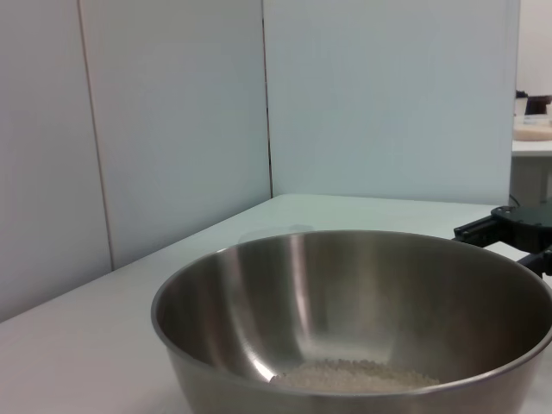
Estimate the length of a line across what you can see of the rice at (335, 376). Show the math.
Actual span ≈ 10.5 cm
Edge pixels: (275, 376), (429, 376)
Apparent span = 429 - 275 = 154 px
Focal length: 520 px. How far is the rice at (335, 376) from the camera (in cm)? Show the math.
Distance = focal length · actual span / apparent span = 520 · 10.5 / 154 = 35.5 cm
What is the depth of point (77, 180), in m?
0.574
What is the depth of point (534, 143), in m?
1.684
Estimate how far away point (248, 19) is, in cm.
85.6
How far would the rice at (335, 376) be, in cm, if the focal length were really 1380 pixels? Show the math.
Distance = focal length · actual span / apparent span = 1380 · 10.5 / 154 = 94.1 cm
